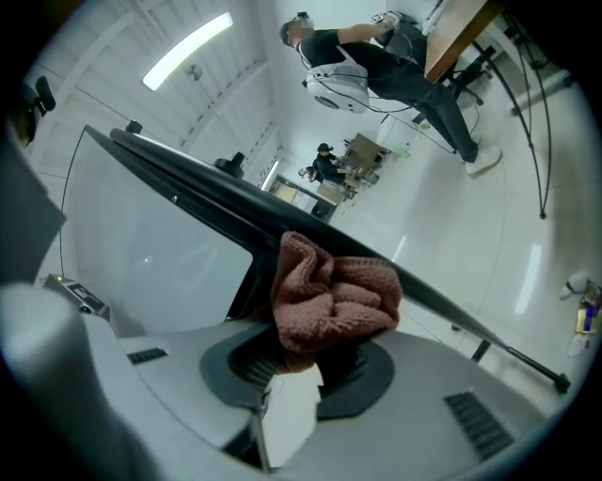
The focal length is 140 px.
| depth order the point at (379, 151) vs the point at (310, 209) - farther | The point at (310, 209). |
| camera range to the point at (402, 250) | 3.4 feet. |
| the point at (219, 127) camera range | 6.1 feet. |
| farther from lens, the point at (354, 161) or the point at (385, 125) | The point at (354, 161). |
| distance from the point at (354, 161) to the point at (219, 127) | 8.7 feet. |
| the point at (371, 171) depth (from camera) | 8.3 feet. |
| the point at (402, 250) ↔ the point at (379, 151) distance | 8.1 feet. |
